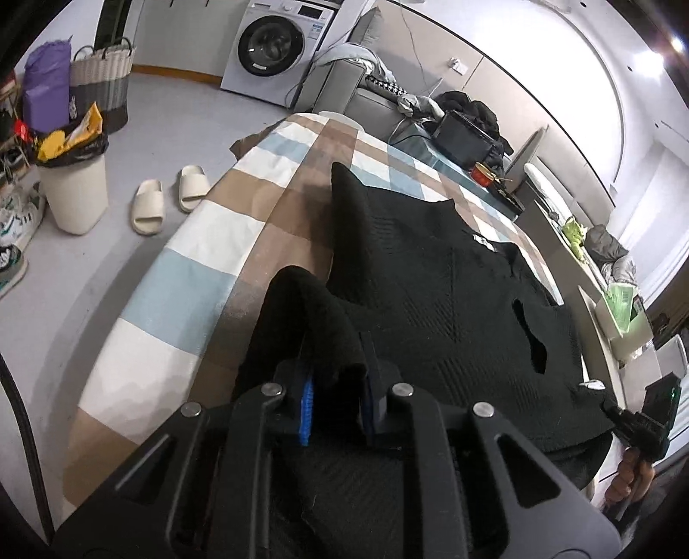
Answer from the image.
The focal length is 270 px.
Comparing the point at 469,229 with the point at 352,275, the object at greater depth is the point at 469,229.
For the point at 262,78 versus the black sweater at 452,293, closer to the camera is the black sweater at 452,293.
Ranking the point at 489,264 and the point at 260,58 by depth, the farther comes out as the point at 260,58.
From where the picture was taken, the point at 203,302 is about 7.0 inches away.
The depth of the point at 500,291 is 13.8 inches.
